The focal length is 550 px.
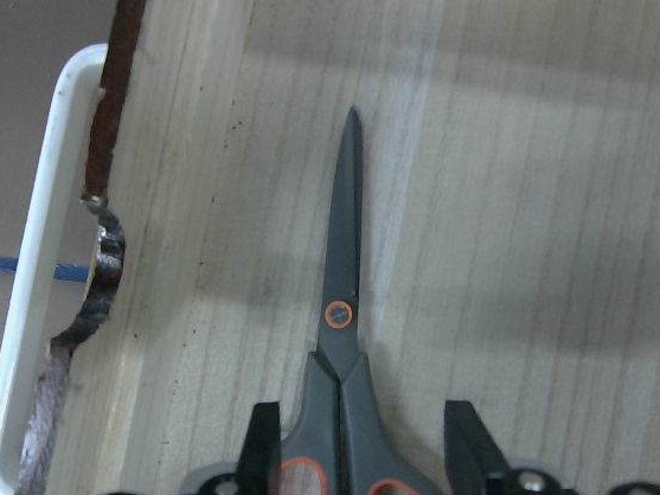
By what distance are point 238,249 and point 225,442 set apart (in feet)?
0.255

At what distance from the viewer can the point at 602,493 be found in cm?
21.0

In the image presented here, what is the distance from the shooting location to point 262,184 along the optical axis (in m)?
0.222

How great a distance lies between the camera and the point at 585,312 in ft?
0.693

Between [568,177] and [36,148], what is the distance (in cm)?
30.1

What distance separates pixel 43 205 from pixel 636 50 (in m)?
0.229

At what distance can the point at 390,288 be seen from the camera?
217 mm

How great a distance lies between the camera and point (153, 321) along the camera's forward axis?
196 millimetres

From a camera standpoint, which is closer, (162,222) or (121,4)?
(121,4)

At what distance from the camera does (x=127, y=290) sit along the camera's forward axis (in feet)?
0.585

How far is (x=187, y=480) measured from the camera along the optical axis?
221 millimetres

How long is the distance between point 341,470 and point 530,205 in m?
0.126

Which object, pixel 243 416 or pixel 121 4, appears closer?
pixel 121 4

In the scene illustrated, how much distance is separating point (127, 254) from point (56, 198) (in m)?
0.043

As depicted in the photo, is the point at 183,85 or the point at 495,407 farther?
the point at 495,407

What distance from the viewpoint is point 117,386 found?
18.3 cm

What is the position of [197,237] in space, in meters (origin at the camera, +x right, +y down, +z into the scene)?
(-0.053, -0.004, 0.217)

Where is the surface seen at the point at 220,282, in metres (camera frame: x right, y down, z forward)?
(-0.044, 0.014, 0.222)

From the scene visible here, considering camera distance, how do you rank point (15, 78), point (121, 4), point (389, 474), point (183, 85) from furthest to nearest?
point (15, 78) > point (389, 474) > point (183, 85) > point (121, 4)

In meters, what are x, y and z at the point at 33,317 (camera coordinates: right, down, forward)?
(-0.106, 0.025, 0.195)

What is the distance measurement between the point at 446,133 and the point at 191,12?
10.4cm

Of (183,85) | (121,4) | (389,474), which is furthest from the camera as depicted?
(389,474)

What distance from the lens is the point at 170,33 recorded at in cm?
17.0
